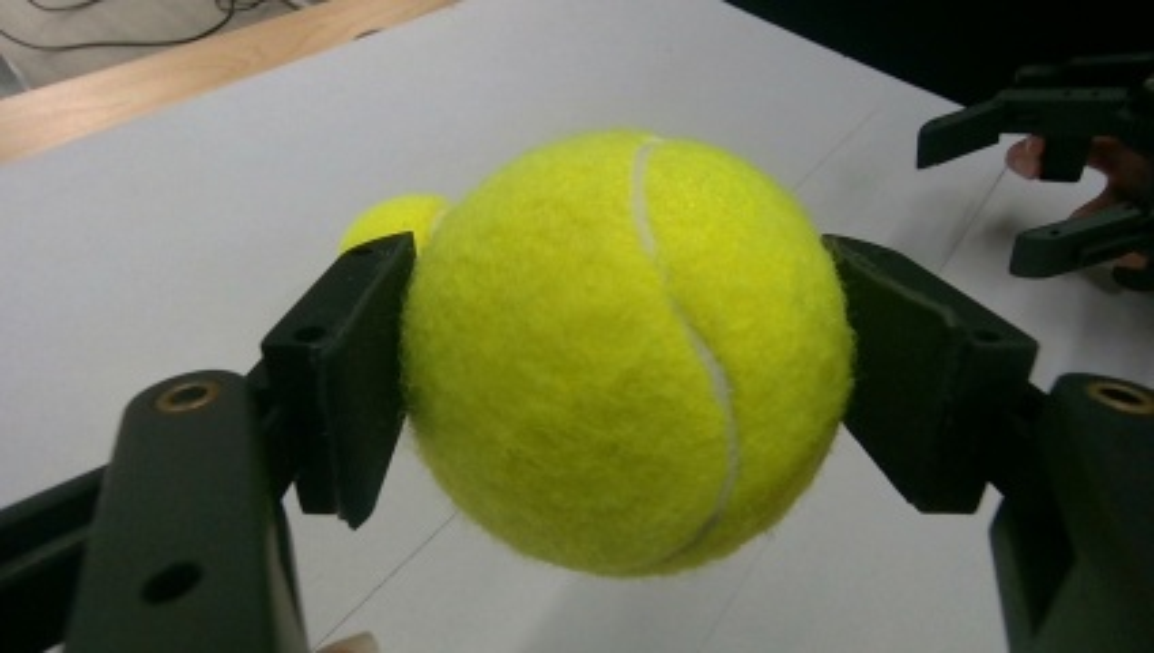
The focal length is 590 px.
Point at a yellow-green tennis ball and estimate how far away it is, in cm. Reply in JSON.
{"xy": [627, 336], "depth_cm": 7.4}
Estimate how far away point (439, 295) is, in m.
0.09
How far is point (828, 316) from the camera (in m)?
0.09
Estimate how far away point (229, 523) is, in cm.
5.5
